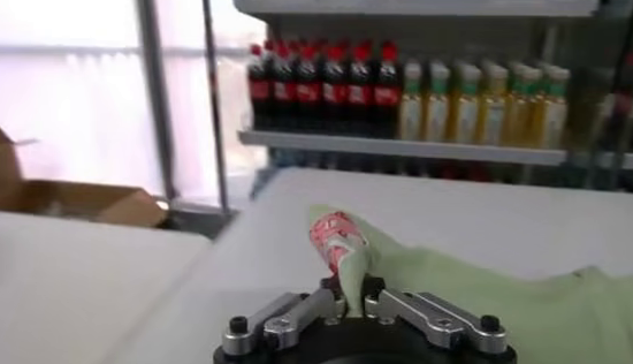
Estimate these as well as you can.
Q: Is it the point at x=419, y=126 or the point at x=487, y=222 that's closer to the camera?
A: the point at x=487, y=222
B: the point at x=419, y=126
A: A
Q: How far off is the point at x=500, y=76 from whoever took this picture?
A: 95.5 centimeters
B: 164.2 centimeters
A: A
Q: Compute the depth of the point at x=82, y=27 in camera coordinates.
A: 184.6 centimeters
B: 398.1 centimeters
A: A
